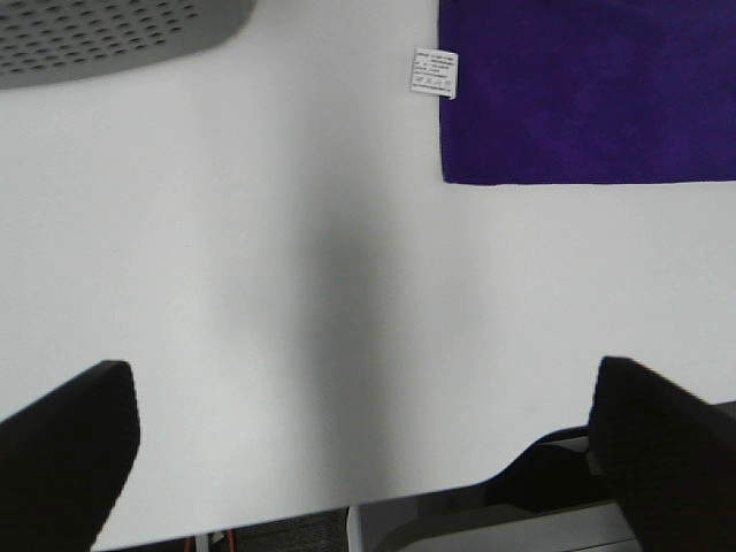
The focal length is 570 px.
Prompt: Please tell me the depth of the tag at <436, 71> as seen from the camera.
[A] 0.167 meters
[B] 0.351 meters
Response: B

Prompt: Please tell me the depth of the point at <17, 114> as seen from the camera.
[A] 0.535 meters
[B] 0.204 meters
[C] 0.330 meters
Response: C

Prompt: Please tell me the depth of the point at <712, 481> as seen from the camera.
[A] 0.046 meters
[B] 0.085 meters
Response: B

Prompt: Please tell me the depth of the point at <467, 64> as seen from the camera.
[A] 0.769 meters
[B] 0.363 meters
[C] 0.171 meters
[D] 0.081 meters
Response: B

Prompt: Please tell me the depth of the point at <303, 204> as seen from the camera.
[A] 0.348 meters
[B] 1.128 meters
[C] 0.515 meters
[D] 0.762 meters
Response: A

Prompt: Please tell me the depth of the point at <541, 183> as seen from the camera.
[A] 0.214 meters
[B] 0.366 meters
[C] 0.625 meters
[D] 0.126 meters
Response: B

